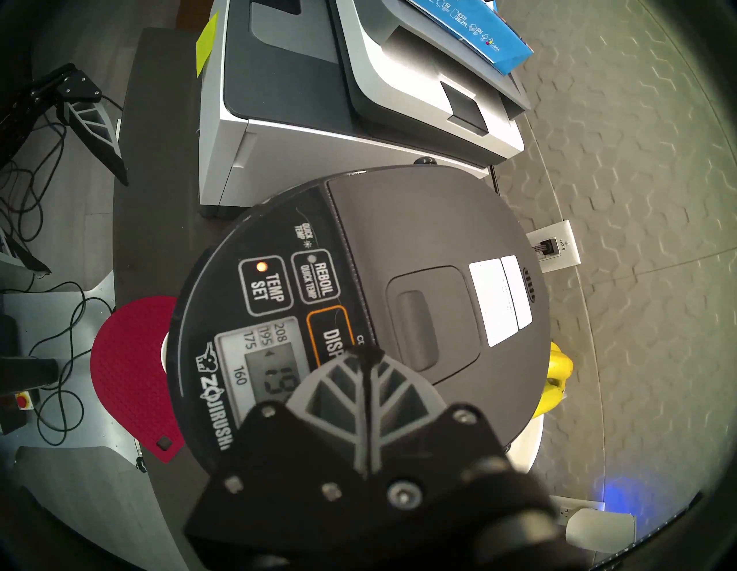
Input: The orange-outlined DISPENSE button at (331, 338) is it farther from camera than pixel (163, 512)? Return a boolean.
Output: False
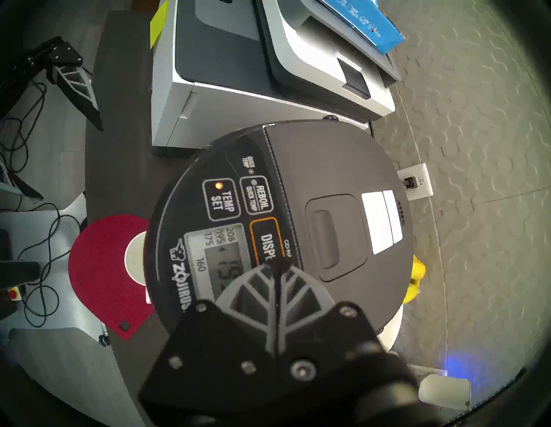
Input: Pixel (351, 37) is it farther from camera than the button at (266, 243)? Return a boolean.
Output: True
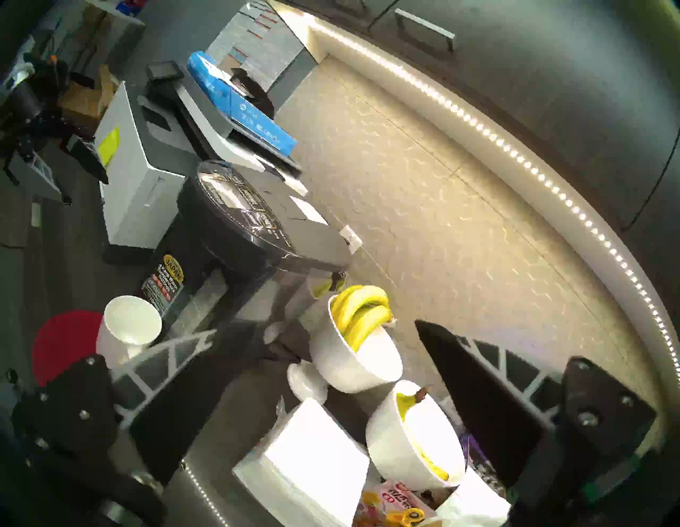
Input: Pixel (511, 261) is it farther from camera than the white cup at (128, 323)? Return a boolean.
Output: True
